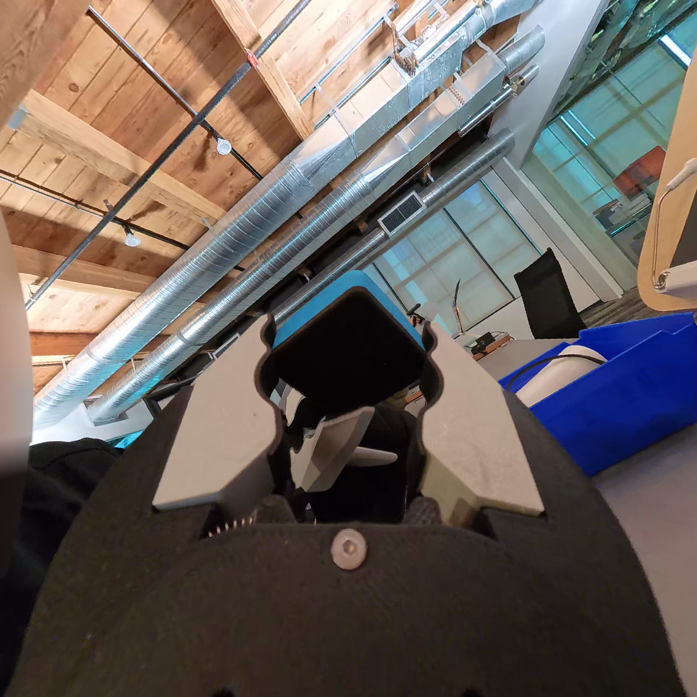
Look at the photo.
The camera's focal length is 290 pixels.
How far does the surface at (611, 6) lie from the point of view of this shot?
9.5 feet.
How far does the surface at (328, 414) lie from the point of view of this shot?
0.5 feet.
How far does the surface at (537, 15) lie from the point of view of this shot?
9.2 feet.
How far does the surface at (139, 272) lie from the point of view of this shot?
11.3 feet.
How far does the surface at (57, 58) lie from the point of view of this shot?
5.6 feet.
How far does the surface at (561, 68) lie from the point of view of this shot?
9.6 feet.
